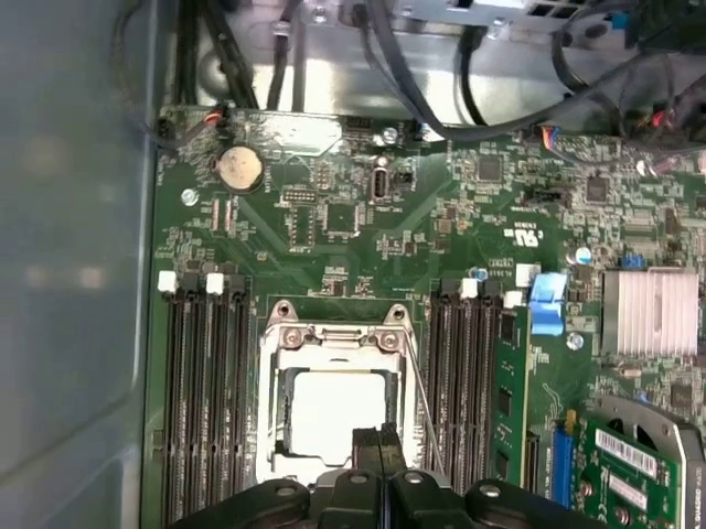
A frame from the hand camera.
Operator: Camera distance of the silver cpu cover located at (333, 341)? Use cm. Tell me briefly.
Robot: Estimated at 20.6 centimetres.
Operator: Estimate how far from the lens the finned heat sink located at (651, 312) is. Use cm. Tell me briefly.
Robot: 21.6 centimetres, roughly.
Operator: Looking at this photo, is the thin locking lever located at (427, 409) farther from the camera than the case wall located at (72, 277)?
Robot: yes
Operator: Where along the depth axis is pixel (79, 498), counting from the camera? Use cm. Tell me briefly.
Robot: The depth is 15.6 centimetres.
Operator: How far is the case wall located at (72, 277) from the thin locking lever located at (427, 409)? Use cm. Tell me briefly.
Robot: 16.1 centimetres or so.
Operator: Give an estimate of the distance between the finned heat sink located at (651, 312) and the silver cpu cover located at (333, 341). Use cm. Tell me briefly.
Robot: Best guess: 15.9 centimetres.
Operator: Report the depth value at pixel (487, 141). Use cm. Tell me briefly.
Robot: 22.1 centimetres.
